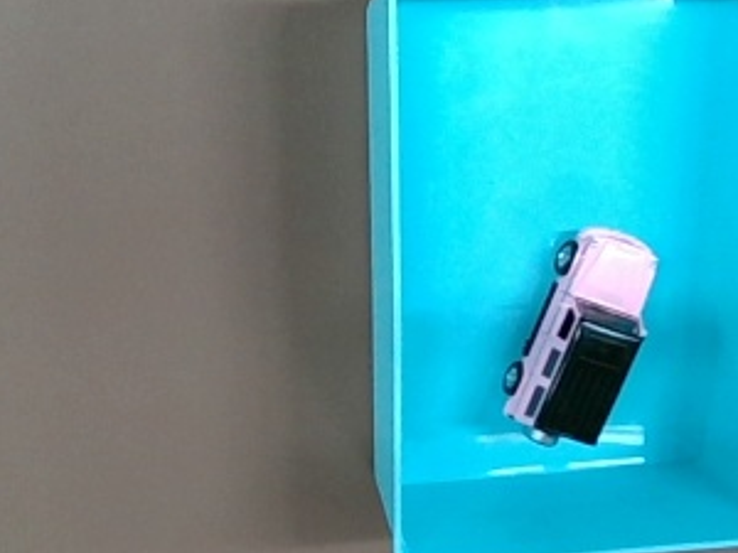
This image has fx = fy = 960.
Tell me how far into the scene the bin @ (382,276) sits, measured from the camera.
It's 53.5 cm away.
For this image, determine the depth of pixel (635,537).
I'd estimate 55.7 cm.
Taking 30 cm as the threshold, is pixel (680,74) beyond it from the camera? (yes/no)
yes
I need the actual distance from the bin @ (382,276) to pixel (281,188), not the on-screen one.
I get 8.4 cm.
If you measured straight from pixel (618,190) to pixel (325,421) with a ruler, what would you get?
22.7 cm or so.
